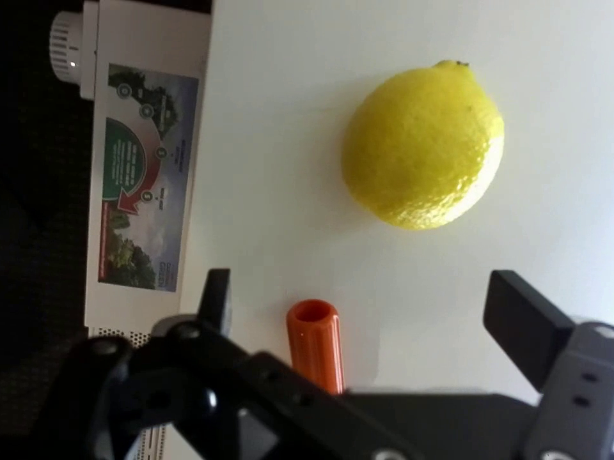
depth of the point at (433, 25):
23.4 cm
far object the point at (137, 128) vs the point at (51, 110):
the point at (51, 110)
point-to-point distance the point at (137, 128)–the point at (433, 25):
26.7 cm
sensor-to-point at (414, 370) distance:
29.2 cm
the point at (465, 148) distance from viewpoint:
19.0 cm
